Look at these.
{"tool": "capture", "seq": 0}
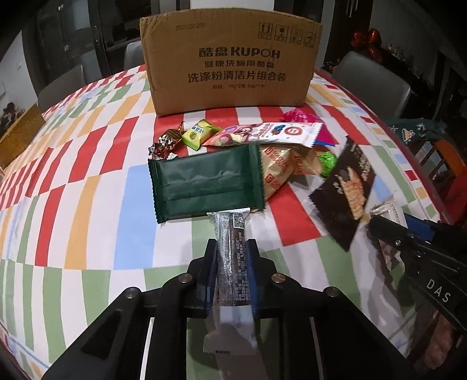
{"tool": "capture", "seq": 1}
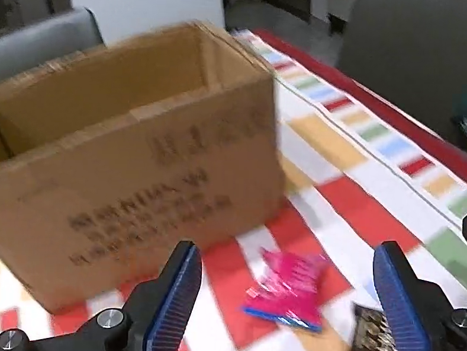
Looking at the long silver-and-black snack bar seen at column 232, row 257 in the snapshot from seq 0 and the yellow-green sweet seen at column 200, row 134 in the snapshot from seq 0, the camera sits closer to the long silver-and-black snack bar.
